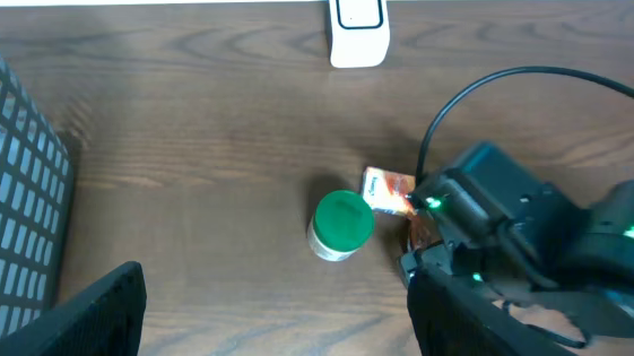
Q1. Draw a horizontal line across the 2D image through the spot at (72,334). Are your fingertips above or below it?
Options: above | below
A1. above

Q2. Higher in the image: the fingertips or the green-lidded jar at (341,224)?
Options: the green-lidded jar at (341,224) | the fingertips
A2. the green-lidded jar at (341,224)

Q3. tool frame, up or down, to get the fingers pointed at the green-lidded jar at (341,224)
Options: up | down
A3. down

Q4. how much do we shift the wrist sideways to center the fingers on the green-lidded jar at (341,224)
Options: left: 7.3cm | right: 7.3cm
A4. right: 7.3cm

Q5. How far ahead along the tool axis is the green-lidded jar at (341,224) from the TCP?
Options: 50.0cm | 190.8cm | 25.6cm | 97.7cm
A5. 25.6cm

